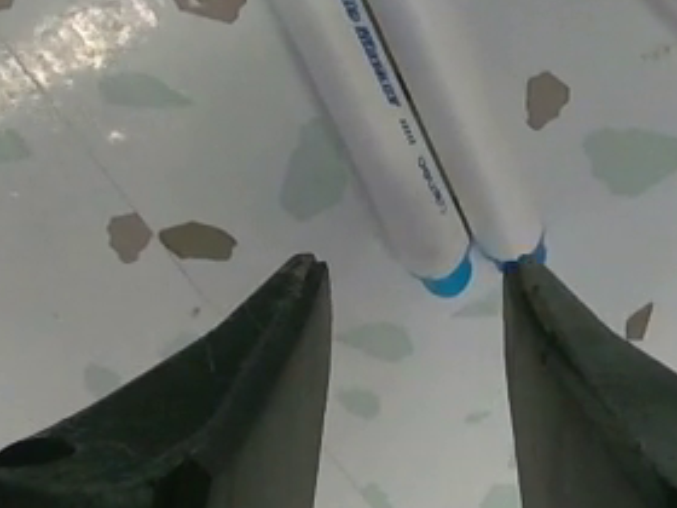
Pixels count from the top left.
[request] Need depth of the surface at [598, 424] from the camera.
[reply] about 8.2 centimeters
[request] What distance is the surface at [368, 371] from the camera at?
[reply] about 20.1 centimeters
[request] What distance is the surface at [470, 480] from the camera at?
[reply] about 21.9 centimeters
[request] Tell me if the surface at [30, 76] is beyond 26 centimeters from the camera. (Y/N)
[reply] N
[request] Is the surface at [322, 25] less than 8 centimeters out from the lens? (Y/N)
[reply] N
